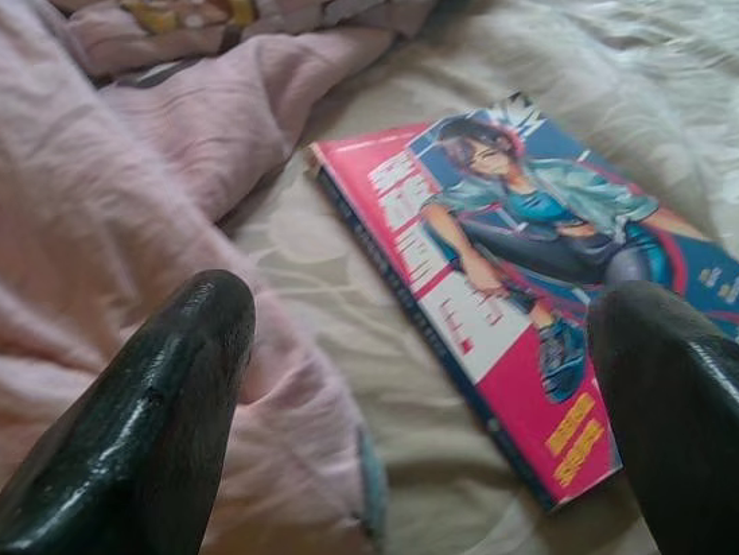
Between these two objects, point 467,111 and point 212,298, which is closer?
point 212,298

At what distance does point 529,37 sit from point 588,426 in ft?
0.988

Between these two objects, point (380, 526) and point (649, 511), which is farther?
point (380, 526)

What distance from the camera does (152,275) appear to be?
0.539ft

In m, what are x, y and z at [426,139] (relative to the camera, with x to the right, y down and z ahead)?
(0.031, -0.077, 0.301)

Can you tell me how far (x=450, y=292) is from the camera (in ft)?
0.762

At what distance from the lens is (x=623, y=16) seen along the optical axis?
1.455 feet

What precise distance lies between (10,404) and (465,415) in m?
0.145

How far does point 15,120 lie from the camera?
17.5cm

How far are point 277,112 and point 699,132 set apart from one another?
270 mm

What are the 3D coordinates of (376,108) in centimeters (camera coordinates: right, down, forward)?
(0.4, -10.2, 32.6)

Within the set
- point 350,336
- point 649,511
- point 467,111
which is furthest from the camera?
point 467,111

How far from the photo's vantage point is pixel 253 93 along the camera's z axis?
286 millimetres

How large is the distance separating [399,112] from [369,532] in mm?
240

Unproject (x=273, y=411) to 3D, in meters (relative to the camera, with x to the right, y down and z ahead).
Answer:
(-0.028, 0.039, 0.157)

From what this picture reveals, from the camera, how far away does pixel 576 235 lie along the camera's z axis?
0.261 m

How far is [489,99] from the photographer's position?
1.128 feet

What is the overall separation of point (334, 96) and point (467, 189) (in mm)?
111

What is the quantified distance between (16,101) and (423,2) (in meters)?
0.284

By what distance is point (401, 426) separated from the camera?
199 mm

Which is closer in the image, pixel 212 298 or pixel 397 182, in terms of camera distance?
pixel 212 298

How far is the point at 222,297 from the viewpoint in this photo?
9.2cm

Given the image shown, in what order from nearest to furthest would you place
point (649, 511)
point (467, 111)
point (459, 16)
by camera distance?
1. point (649, 511)
2. point (467, 111)
3. point (459, 16)
